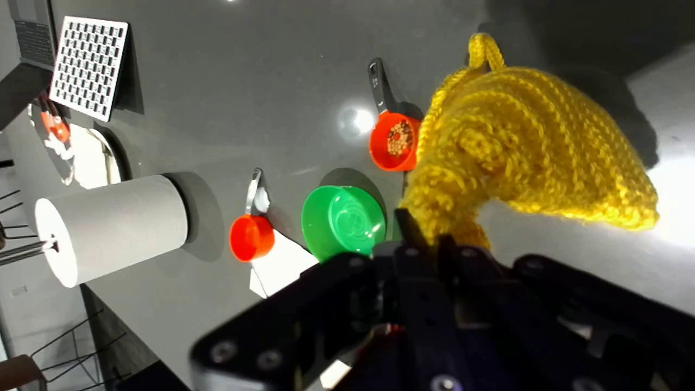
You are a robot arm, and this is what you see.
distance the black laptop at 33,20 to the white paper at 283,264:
101cm.
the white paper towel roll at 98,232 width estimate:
15cm.
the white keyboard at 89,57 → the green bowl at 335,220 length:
71cm.
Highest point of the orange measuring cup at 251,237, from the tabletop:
5cm.
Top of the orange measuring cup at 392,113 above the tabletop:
4cm.
